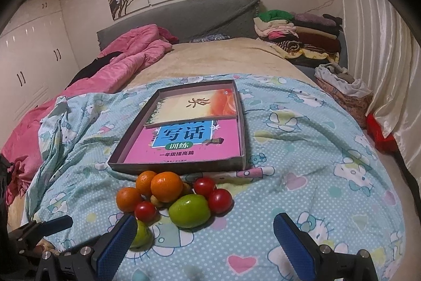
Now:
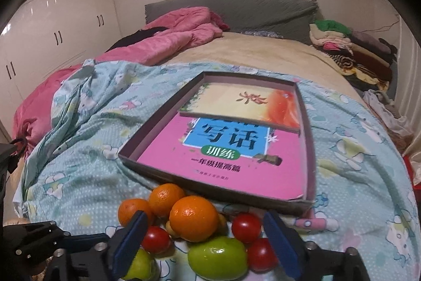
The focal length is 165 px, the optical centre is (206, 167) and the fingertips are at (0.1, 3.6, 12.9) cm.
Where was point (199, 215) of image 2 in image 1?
[168, 179]
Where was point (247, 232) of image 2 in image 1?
[205, 188]
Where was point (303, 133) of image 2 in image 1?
[239, 116]
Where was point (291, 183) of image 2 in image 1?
[231, 152]
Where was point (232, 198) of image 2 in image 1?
[190, 169]
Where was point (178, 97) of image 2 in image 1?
[142, 114]
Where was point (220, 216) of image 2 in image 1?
[185, 184]
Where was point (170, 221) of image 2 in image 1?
[152, 193]
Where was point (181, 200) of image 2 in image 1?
[156, 175]
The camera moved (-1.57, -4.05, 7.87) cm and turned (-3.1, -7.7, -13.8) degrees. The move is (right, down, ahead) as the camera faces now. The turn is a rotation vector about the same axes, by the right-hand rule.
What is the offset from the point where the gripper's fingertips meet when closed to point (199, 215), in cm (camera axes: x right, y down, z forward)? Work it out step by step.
In image 1: (168, 179)
Lens distortion: small
Corrected for the turn = (168, 179) rotated by (3.1, 7.7, 13.8) degrees = (190, 163)
Parallax in y = 163 - 215 = -52 px
Pixels from centre = 163 - 167 = -4 px
Depth = (focal length · move down - pixels from centre · move ahead) / parallax = (165 · (-4.05) - (-4) · 7.87) / (-52) = (-668.25 - (-31.48)) / (-52) = -636.77 / (-52) = 12.2 cm
Right of the camera ≈ -0.5 cm
Down from the camera ≈ 3.7 cm
Offset = (right, down, depth) - fingertips = (-0.5, 3.7, 12.2) - (0.1, 3.6, 12.9) = (-0.6, 0.1, -0.7) cm
Would closing now pinch that exact spot? yes
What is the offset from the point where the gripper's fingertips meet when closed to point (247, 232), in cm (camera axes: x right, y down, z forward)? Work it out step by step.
In image 1: (205, 188)
Lens distortion: too large to triangulate
Depth by eye ≈ 13.6 cm
Right of the camera ≈ 3.7 cm
Down from the camera ≈ 5.9 cm
Offset = (right, down, depth) - fingertips = (3.7, 5.9, 13.6) - (0.1, 3.6, 12.9) = (3.6, 2.3, 0.7) cm
Would closing now pinch that exact spot? no
